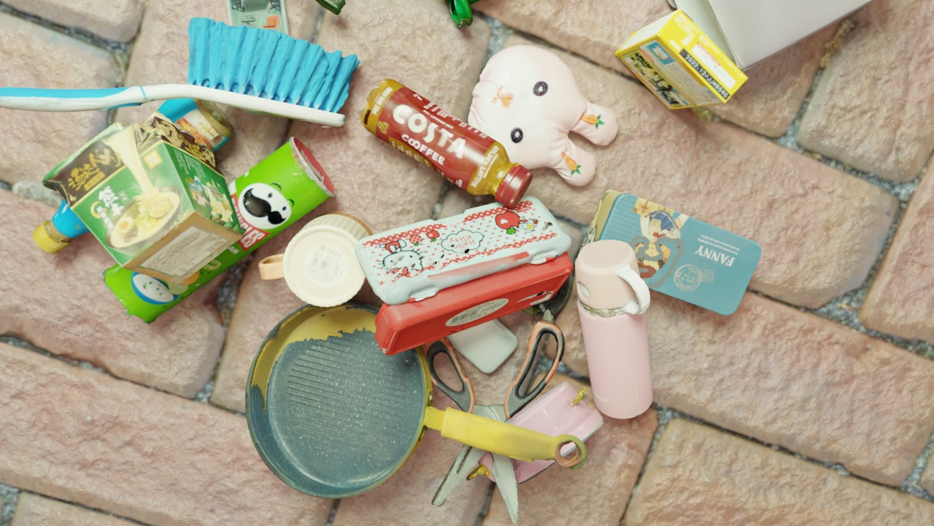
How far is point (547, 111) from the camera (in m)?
0.659
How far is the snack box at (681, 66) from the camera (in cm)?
63.8
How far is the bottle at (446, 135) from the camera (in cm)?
65.5
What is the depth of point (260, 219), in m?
0.638
